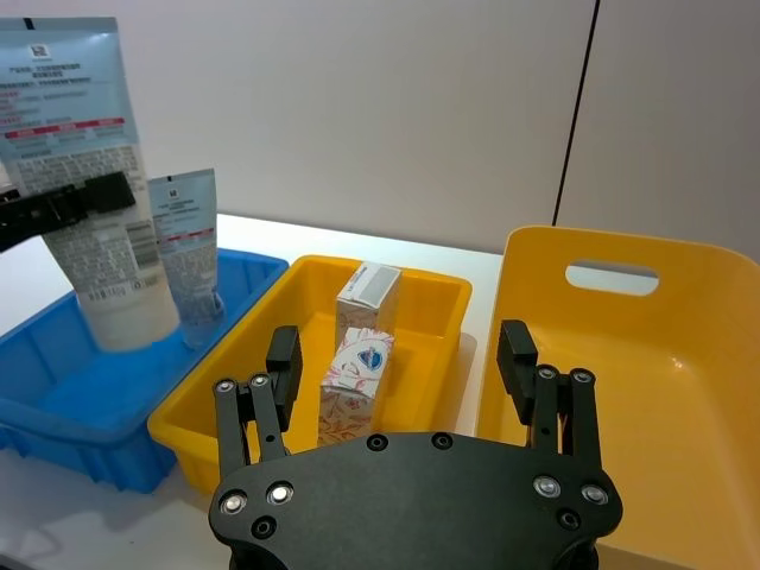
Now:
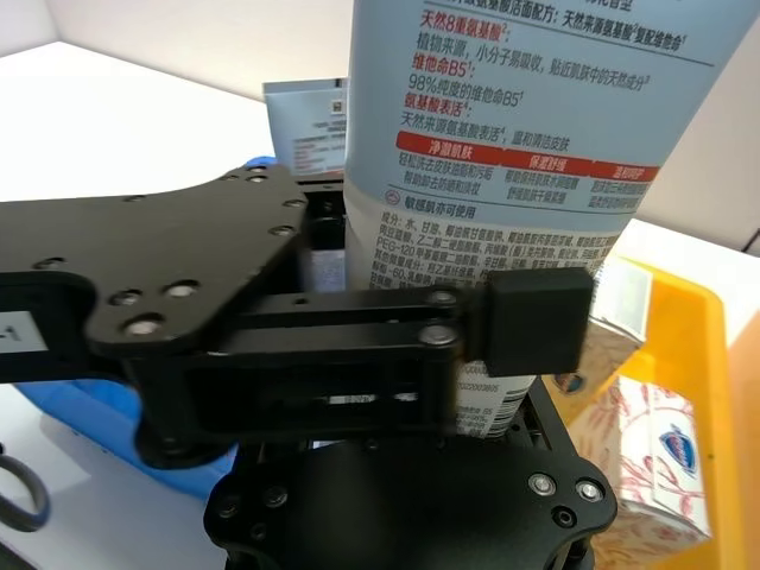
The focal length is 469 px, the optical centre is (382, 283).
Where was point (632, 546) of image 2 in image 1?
[347, 424]
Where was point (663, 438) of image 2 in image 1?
[359, 354]
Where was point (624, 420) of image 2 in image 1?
[340, 349]
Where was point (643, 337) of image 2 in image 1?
[377, 306]
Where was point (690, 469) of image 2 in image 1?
[373, 367]
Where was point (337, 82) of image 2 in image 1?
[157, 178]
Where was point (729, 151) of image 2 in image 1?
[496, 188]
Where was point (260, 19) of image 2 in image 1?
[160, 143]
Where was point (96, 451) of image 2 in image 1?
[18, 457]
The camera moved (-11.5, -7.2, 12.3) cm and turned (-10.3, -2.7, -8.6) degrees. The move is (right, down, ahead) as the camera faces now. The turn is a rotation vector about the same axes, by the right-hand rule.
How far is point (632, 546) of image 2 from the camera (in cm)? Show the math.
Same point in image 1: (347, 424)
Lens distortion: small
Corrected for the turn = (347, 424) rotated by (10.3, 2.7, 8.6) degrees = (356, 331)
Disparity in x = 356 − 632 = -276 px
Pixels from centre = 356 − 382 = -26 px
Depth = (focal length × move right − pixels from centre × move ahead) / disparity = (469 × (-11.5) − (-26) × 12.3) / (-276) = (-5393.5 − (-319.8)) / (-276) = -5073.7 / (-276) = 18.4 cm
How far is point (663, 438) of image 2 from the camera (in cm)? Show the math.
Same point in image 1: (359, 354)
Lens distortion: small
Corrected for the turn = (359, 354) rotated by (10.3, 2.7, 8.6) degrees = (377, 267)
Disparity in x = 377 − 663 = -286 px
Pixels from centre = 377 − 382 = -5 px
Depth = (focal length × move right − pixels from centre × move ahead) / disparity = (469 × (-11.5) − (-5) × 12.3) / (-286) = (-5393.5 − (-61.5)) / (-286) = -5332 / (-286) = 18.6 cm
